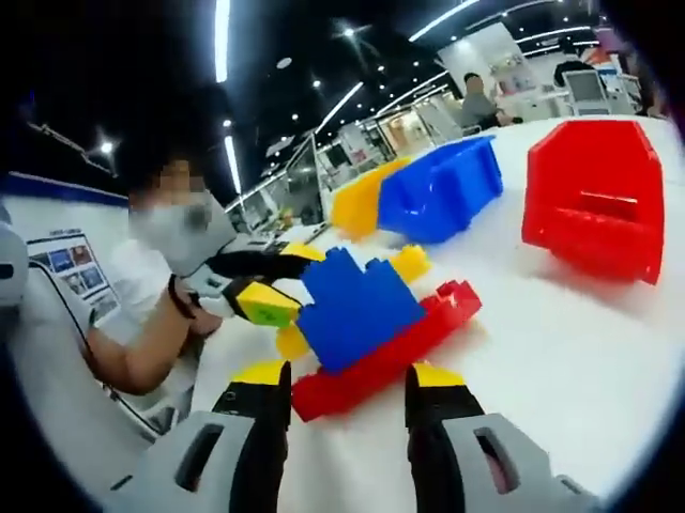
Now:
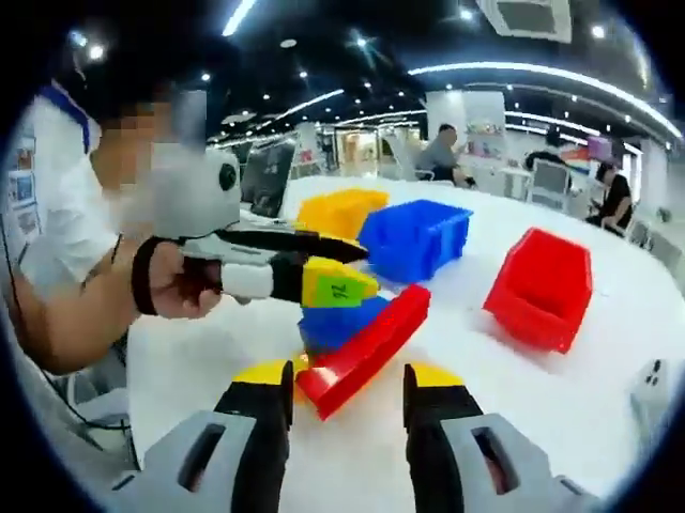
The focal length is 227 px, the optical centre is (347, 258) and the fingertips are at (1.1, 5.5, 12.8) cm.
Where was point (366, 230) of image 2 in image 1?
[383, 200]
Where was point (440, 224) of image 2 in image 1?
[448, 162]
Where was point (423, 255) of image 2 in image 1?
[447, 204]
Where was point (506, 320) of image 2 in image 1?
[559, 247]
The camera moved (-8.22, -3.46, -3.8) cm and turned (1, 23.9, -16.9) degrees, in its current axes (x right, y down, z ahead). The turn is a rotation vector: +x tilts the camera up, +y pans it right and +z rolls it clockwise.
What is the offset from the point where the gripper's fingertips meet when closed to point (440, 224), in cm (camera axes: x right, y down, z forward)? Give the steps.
Same point in image 1: (448, 162)
Lens distortion: too large to triangulate
Depth by eye ~ 27.3 cm
Right of the camera ~ 12.0 cm
Down from the camera ~ -4.4 cm
From the fingertips = (right, down, depth) - fingertips = (12.0, -4.4, 27.3) - (1.1, 5.5, 12.8) = (10.9, -9.9, 14.5) cm
Between the fingers? no
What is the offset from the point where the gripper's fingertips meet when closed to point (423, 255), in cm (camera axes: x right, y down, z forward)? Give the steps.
Same point in image 1: (447, 204)
Lens distortion: small
Corrected for the turn = (447, 204) rotated by (-1, -23.9, 16.9) degrees = (357, 228)
Parallax in x = 357 - 423 = -66 px
Pixels from centre = 357 - 347 = 10 px
Depth = (focal length * move right - pixels from centre * move ahead) / parallax = (227 * (-8.22) - 10 * (-3.8)) / (-66) = (-1865.94 - (-38)) / (-66) = -1827.94 / (-66) = 27.7 cm
Right of the camera ~ 9.7 cm
Down from the camera ~ -0.4 cm
From the fingertips = (right, down, depth) - fingertips = (9.7, -0.4, 27.7) - (1.1, 5.5, 12.8) = (8.6, -5.9, 14.9) cm
Between the fingers? no
